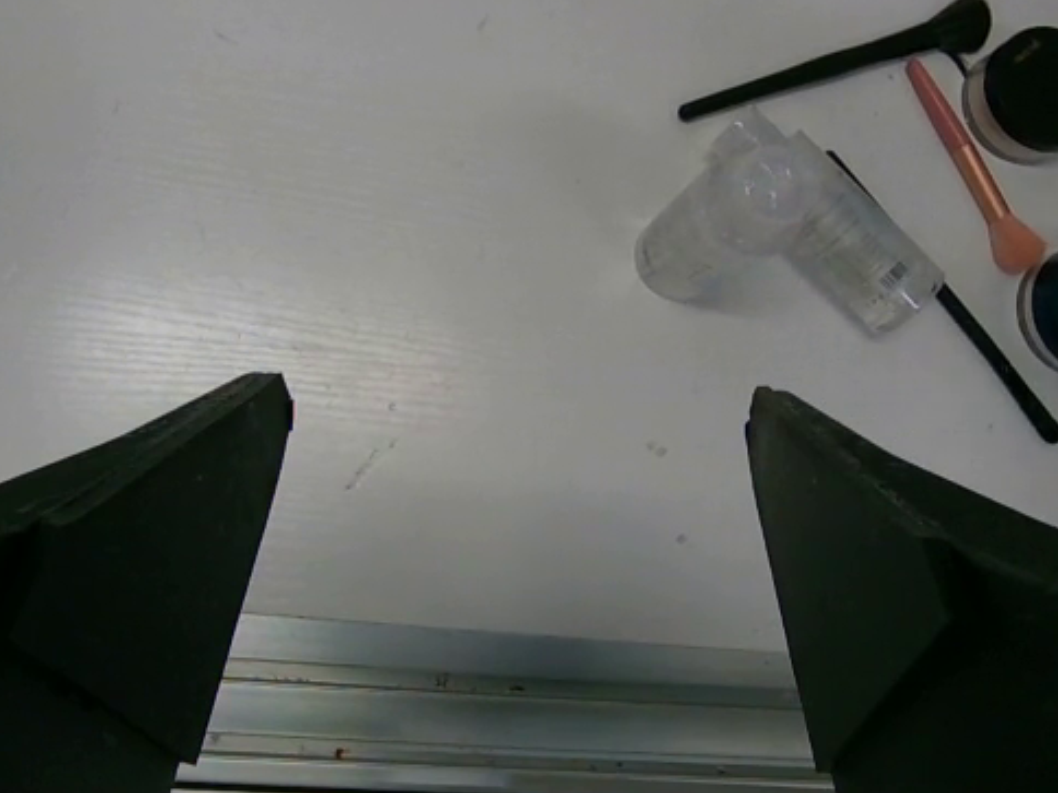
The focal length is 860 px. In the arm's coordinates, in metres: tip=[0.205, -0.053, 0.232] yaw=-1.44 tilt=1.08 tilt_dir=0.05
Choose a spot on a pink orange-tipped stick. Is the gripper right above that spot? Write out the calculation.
Pink orange-tipped stick: pixel (1015, 243)
Going straight down, the gripper lands at: (450, 442)
Gap right in the image: about 0.270 m
Gap up in the image: about 0.098 m
Image right, in the arm's axes = (cos(yaw), sin(yaw)) = (cos(-1.44), sin(-1.44)) = (0.130, -0.991)
Image up, in the arm's axes = (-sin(yaw), cos(yaw)) = (0.991, 0.130)
Move = gap right * image right + gap up * image up = 0.270 * (0.130, -0.991) + 0.098 * (0.991, 0.130) = (0.132, -0.255) m
Goal = tip + move = (0.205, -0.053) + (0.132, -0.255) = (0.337, -0.308) m
Length of the move = sqrt(0.132^2 + (-0.255)^2) = 0.287 m
Lined up (within 0.02 m)? 0.287 >= 0.02, so no
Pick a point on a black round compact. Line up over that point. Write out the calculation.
Black round compact: pixel (1039, 90)
Going straight down, the gripper lands at: (450, 442)
Gap right in the image: about 0.275 m
Gap up in the image: about 0.170 m
Image right, in the arm's axes = (cos(yaw), sin(yaw)) = (cos(-1.44), sin(-1.44)) = (0.130, -0.991)
Image up, in the arm's axes = (-sin(yaw), cos(yaw)) = (0.991, 0.130)
Move = gap right * image right + gap up * image up = 0.275 * (0.130, -0.991) + 0.170 * (0.991, 0.130) = (0.204, -0.250) m
Goal = tip + move = (0.205, -0.053) + (0.204, -0.250) = (0.409, -0.303) m
Length of the move = sqrt(0.204^2 + (-0.250)^2) = 0.323 m
Lined up already (within 0.02 m)? 0.323 >= 0.02, so no
